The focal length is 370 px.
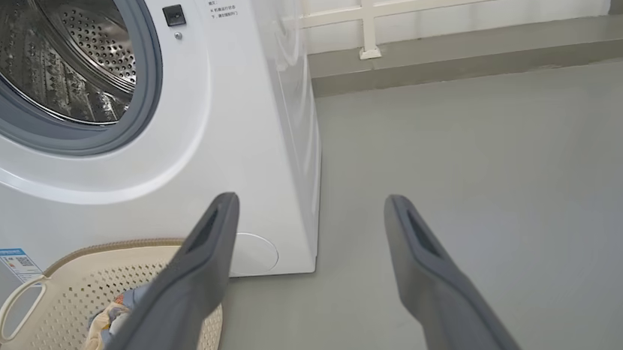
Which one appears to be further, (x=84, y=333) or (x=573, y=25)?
(x=573, y=25)

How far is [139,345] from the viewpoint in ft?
0.19

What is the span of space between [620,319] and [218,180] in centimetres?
56.3

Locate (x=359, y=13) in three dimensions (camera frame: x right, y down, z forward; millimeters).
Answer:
(152, -509, 1142)

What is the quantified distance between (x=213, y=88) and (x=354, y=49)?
0.95 m

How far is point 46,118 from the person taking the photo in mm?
526

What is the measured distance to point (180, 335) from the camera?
6.2 centimetres

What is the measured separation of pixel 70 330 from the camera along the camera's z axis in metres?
0.58

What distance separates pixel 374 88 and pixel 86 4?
823 mm

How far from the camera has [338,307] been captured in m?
0.59

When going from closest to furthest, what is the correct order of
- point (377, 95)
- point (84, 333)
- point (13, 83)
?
point (13, 83), point (84, 333), point (377, 95)

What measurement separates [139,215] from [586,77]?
117.1 cm

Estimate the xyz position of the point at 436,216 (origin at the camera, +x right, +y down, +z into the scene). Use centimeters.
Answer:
(23.0, 7.5, 71.1)

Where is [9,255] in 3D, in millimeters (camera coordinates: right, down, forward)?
(-526, 142, 639)

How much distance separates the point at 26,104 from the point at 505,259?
766 mm

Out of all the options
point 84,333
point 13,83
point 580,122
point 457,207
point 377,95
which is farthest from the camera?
point 377,95

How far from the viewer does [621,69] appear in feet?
3.38

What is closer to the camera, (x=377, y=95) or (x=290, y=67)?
(x=290, y=67)

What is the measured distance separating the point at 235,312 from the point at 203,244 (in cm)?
58.0

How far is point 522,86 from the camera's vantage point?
1.05 meters

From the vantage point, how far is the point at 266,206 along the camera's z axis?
1.755 feet

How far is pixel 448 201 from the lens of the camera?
738 mm

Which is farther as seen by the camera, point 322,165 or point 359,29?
point 359,29
